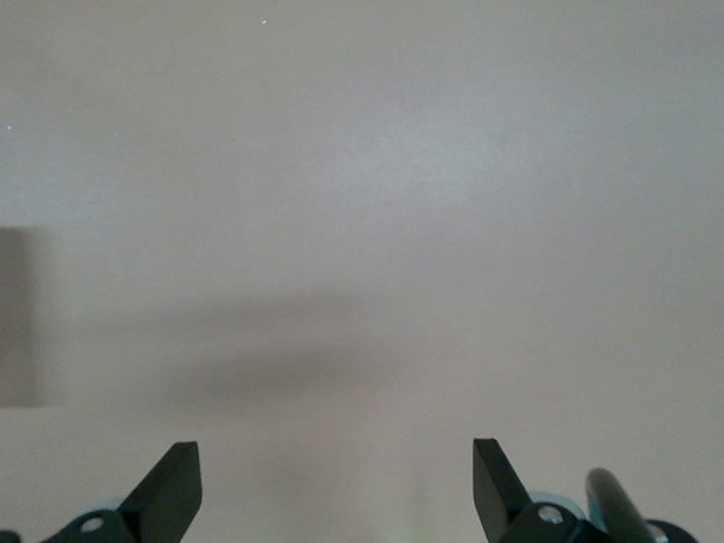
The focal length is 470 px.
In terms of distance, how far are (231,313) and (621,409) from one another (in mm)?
576

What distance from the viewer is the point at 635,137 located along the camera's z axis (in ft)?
2.028

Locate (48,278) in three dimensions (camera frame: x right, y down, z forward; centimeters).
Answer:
(-43.6, 1.0, 64.4)

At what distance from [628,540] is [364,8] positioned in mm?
648

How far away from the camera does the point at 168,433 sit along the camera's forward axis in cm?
66.9

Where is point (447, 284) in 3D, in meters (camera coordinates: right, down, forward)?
(0.119, 0.019, 0.643)

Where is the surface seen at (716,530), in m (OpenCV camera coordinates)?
(0.533, 0.390, 0.680)

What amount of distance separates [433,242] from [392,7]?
12.22 inches

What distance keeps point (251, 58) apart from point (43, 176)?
324 millimetres

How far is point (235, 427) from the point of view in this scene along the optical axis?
66.8cm

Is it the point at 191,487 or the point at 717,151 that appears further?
the point at 717,151

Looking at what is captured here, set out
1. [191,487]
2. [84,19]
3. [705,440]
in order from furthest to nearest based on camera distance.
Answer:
[705,440] → [84,19] → [191,487]

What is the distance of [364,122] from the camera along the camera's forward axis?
619mm

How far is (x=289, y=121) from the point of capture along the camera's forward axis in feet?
2.033

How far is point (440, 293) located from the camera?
0.644 metres

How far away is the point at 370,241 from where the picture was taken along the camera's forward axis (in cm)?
63.7

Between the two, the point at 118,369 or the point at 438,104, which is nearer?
the point at 438,104

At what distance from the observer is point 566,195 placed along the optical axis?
0.628 metres

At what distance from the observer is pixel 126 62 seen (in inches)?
24.13

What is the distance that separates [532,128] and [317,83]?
293 mm

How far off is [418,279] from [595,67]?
0.365 metres

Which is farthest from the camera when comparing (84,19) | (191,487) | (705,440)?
(705,440)
